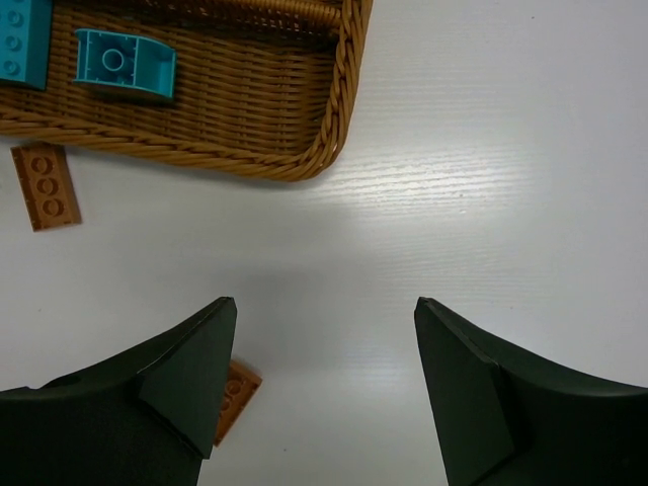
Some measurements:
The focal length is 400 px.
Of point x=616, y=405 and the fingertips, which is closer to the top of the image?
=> the fingertips
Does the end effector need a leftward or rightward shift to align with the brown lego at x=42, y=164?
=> left
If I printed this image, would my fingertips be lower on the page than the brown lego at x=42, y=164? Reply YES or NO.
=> YES
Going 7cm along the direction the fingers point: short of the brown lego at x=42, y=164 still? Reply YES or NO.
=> YES
